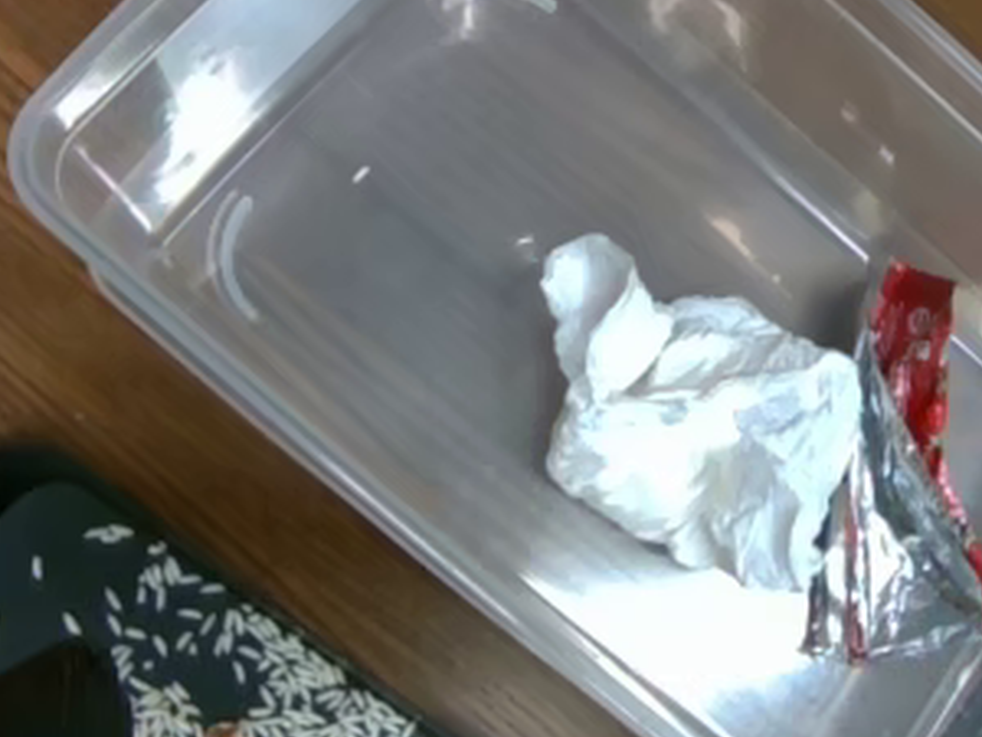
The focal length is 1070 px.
The tissue is approximately 9 centimetres in width.
Measured from the camera, the tissue is 32 centimetres away.
